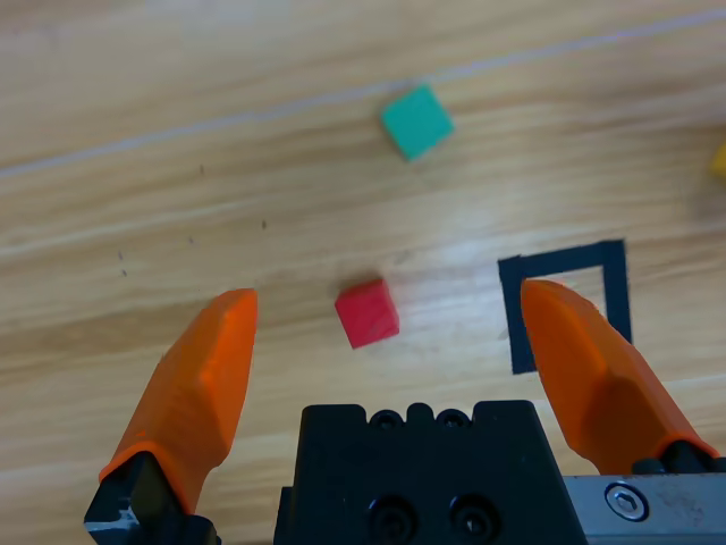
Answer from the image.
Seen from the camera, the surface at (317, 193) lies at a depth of 15 in.
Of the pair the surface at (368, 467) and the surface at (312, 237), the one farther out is the surface at (312, 237).
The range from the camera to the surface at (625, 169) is 14 in.
